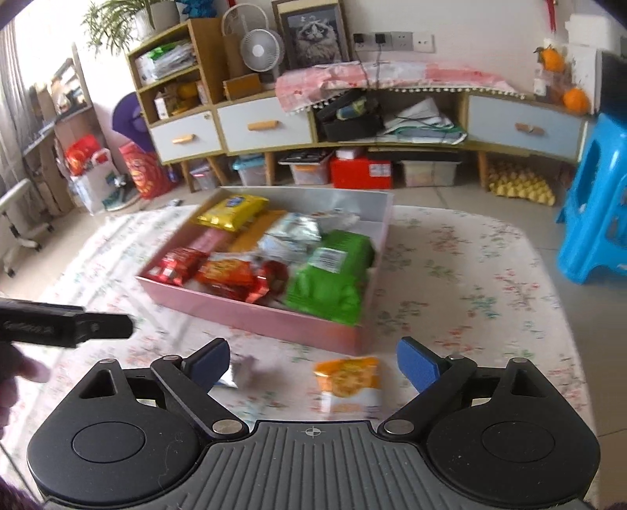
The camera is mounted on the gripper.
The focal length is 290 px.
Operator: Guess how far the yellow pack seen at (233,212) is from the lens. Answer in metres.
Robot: 0.339
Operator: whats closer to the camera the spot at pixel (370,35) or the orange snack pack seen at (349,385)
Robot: orange snack pack seen at (349,385)
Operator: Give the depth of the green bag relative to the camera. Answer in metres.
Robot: 0.214
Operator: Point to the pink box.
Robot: (274,320)
